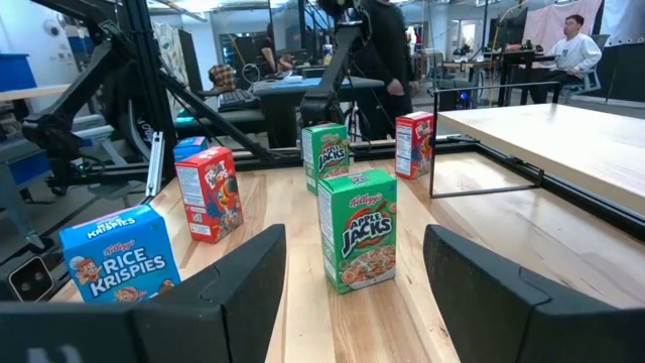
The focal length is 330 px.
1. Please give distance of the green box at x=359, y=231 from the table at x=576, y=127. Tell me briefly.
Best guess: 27.9 cm.
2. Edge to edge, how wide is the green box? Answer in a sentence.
I'd estimate 8.0 cm.
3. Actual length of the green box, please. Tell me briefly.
Looks like 12.6 cm.
